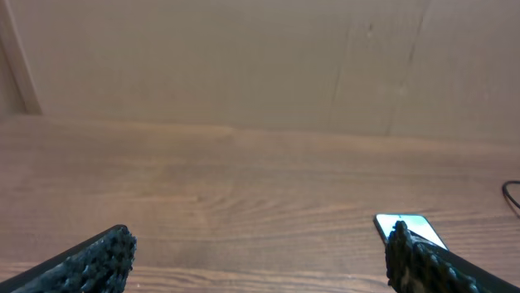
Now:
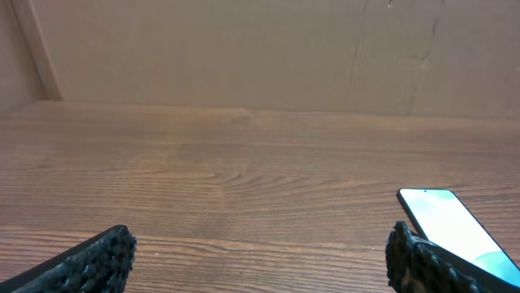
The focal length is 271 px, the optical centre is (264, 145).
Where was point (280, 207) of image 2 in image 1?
[262, 234]
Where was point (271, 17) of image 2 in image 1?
[257, 41]
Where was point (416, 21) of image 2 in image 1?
[394, 49]
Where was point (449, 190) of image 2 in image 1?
[421, 215]
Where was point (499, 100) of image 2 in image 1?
[470, 123]
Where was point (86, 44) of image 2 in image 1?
[69, 60]
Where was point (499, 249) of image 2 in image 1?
hidden
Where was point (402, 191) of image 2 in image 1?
[379, 216]
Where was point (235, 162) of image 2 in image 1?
[219, 185]
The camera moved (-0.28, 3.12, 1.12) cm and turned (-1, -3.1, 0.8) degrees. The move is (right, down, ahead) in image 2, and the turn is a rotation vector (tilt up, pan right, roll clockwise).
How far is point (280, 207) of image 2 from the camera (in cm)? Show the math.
Match in image 1: (262, 234)
Lens distortion: small
With the camera's turn undone = (262, 234) rotated by (1, 3.1, -0.8) degrees = (278, 229)
Disparity in y = 229 − 207 = 22 px
Pixels from centre = 229 − 145 = 84 px
Depth = (focal length × move down − pixels from centre × move ahead) ÷ disparity = (271 × 3.12 − 84 × 1.12) ÷ 22 = (845.52 − 94.08) ÷ 22 = 751.44 ÷ 22 = 34.2 cm
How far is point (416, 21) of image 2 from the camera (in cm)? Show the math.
Match in image 1: (394, 49)
Lens distortion: small
With the camera's turn undone = (394, 49) rotated by (1, 3.1, -0.8) degrees = (412, 39)
Disparity in y = 39 − 21 = 18 px
Pixels from centre = 39 − 145 = -106 px
Depth = (focal length × move down − pixels from centre × move ahead) ÷ disparity = (271 × 3.12 − (-106) × 1.12) ÷ 18 = (845.52 − (-118.72)) ÷ 18 = 964.24 ÷ 18 = 53.6 cm
